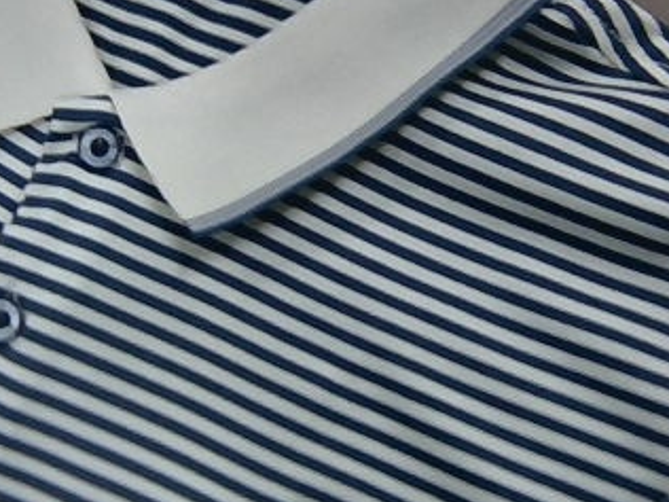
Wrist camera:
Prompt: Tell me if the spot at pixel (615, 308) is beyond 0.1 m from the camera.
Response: yes

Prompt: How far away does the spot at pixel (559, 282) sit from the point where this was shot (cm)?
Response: 23.2 cm

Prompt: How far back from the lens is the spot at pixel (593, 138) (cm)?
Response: 23.5 cm

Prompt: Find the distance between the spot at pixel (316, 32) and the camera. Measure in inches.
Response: 9.9 in

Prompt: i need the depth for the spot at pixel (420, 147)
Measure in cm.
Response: 24.2 cm

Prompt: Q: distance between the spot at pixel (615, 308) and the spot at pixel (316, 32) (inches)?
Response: 4.0 in

